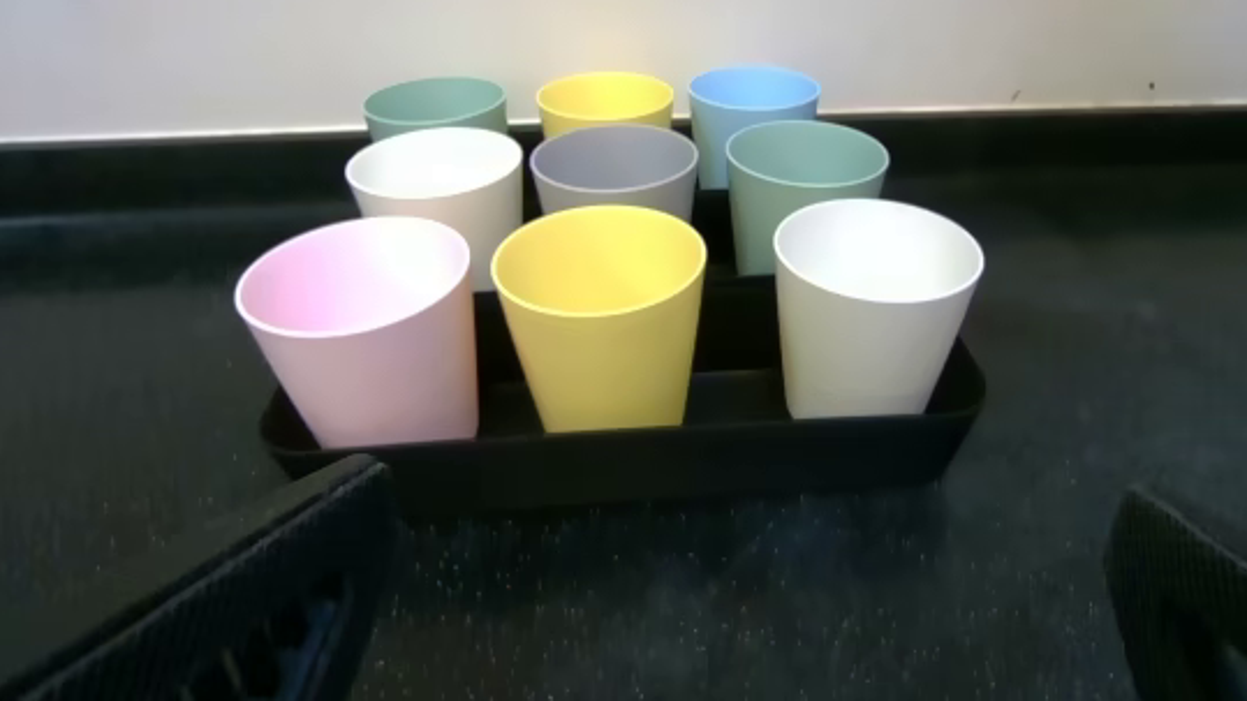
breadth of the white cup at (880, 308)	6.5cm.
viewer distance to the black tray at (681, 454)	27.4cm.
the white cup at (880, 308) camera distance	24.3cm.
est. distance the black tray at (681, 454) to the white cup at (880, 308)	9.1cm.
